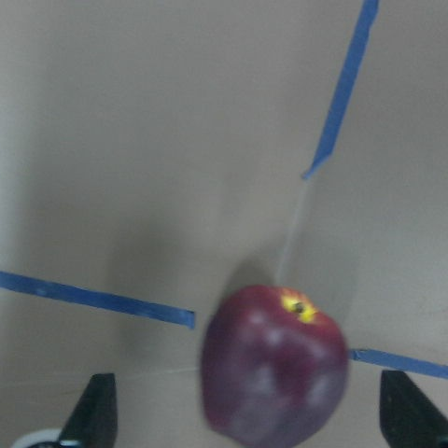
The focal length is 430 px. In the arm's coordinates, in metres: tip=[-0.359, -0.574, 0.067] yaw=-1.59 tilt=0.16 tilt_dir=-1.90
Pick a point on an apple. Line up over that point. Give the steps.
Apple: pixel (274, 358)
Going straight down, the gripper lands at: (211, 304)
Offset right in the picture ≈ 0.021 m
Offset up in the picture ≈ -0.009 m
Picture right, in the arm's axes = (cos(yaw), sin(yaw)) = (cos(-1.59), sin(-1.59)) = (-0.019, -1.000)
Picture up, in the arm's axes = (-sin(yaw), cos(yaw)) = (1.000, -0.019)
Move = offset right × picture right + offset up × picture up = 0.021 × (-0.019, -1.000) + (-0.009) × (1.000, -0.019) = (-0.009, -0.021) m
Target = tip + move = (-0.359, -0.574) + (-0.009, -0.021) = (-0.368, -0.595) m
Length of the move = √((-0.009)² + (-0.021)²) = 0.023 m
Lined up before the move (within 0.02 m)? 0.023 ≥ 0.02, so no
